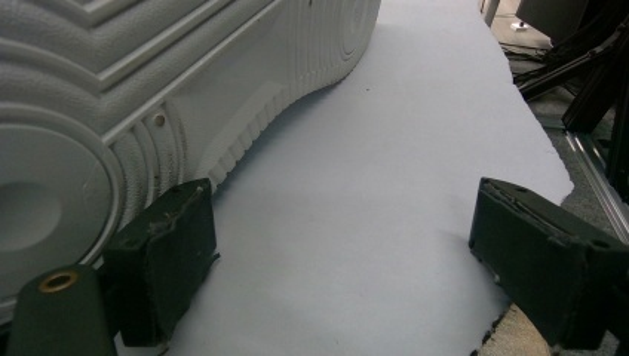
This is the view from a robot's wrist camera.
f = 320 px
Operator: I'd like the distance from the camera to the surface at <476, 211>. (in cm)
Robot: approx. 8.8 cm
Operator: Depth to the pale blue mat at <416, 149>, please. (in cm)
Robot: approx. 13.6 cm
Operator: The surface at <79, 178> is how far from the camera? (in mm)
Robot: approx. 63 mm
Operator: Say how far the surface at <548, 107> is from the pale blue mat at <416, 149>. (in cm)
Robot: approx. 145.2 cm
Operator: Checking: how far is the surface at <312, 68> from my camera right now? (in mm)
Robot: approx. 139 mm
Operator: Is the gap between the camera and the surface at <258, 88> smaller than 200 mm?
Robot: yes
